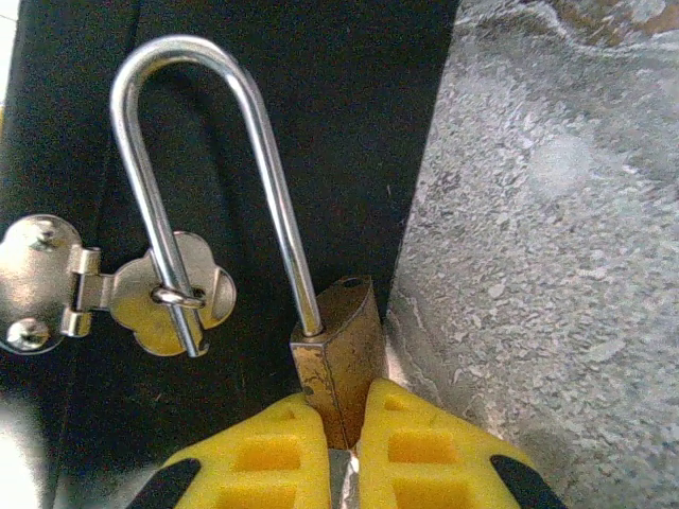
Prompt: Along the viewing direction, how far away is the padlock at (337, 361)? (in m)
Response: 0.080 meters.

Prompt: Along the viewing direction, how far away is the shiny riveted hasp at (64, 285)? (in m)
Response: 0.074 meters.

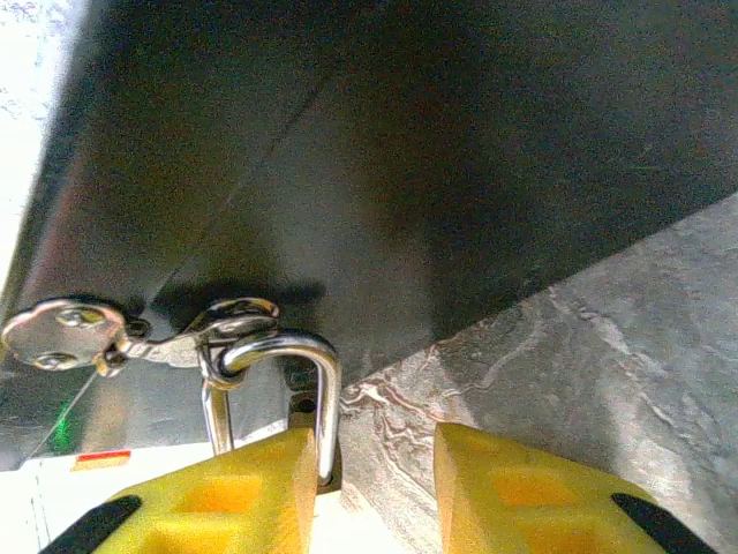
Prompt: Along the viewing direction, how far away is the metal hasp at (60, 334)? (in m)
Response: 0.063 meters.

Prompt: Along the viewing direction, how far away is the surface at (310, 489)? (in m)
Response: 0.088 meters.

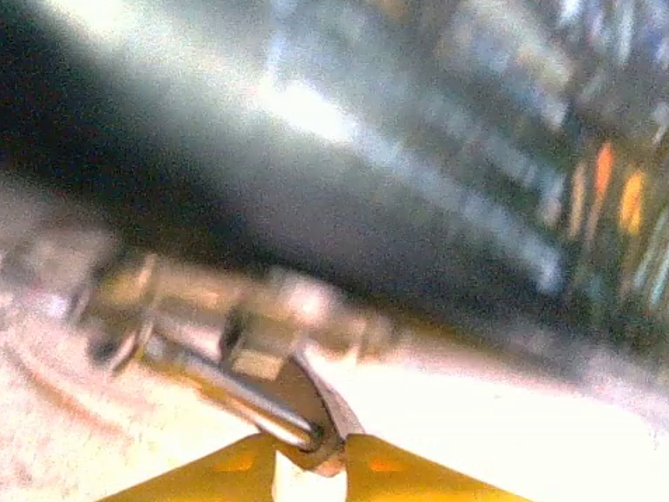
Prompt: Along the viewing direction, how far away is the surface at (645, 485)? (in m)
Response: 0.235 meters.

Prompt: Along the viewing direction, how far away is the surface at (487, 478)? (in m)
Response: 0.175 meters.

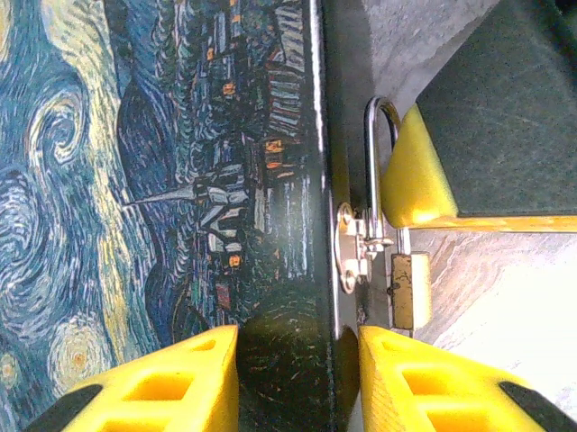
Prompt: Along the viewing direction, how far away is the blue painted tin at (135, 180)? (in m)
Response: 0.113 meters.

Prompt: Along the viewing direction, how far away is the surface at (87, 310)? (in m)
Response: 0.123 meters.

